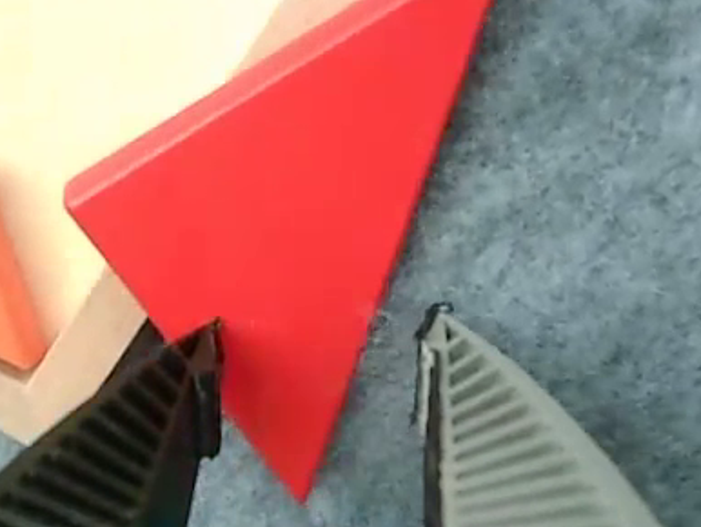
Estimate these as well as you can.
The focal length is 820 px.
Is distance camera to the spot at x=220, y=209 smaller than 79 millimetres? True or false? false
Quick check: how far is the red triangle @ x=302, y=195 from the spot at x=523, y=251 in millimeters? 40 millimetres
Which is further into the scene, the spot at x=198, y=498 or the red triangle @ x=302, y=195? the spot at x=198, y=498
What is the distance between the camera and the spot at x=26, y=306 in millimeters? 123 millimetres
From the camera, how far is the spot at x=329, y=309 in millimeters? 125 millimetres
The spot at x=676, y=322 is how far from the camera in millimeters? 139 millimetres
What distance is the spot at x=362, y=202 from the camera at in millimeters? 115 millimetres
